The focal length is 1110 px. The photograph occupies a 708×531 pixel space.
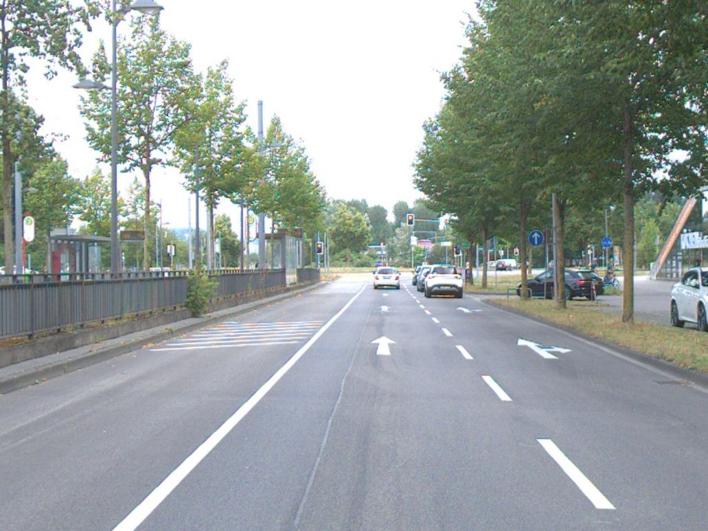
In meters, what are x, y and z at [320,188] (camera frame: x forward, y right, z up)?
(67.98, -2.06, 4.48)

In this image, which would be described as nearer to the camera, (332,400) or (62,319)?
(332,400)

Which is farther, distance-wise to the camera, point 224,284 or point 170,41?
point 224,284

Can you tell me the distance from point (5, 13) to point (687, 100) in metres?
14.8

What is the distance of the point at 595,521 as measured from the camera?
21.8 feet

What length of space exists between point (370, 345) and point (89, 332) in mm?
5380

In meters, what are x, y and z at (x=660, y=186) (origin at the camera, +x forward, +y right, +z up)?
(26.78, 7.47, 1.84)

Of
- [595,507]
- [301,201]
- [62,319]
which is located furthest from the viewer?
[301,201]

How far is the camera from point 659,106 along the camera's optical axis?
27.1 m

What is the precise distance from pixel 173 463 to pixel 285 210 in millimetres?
50803

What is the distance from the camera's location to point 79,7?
57.9 feet

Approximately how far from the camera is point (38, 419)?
37.0 ft

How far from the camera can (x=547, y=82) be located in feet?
79.9

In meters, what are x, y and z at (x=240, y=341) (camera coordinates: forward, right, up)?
(22.78, -2.32, -1.48)

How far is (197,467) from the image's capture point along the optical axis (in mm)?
8428

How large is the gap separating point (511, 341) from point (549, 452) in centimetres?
1410

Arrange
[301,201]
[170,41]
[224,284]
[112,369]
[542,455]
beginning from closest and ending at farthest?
[542,455]
[112,369]
[170,41]
[224,284]
[301,201]

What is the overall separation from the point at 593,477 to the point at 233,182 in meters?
29.9

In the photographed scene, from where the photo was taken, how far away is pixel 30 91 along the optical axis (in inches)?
696

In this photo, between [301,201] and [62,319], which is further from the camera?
[301,201]

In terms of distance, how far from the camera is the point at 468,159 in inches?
1757

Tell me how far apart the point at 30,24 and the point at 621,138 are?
1609cm

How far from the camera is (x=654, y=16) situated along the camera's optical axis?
18.9 metres
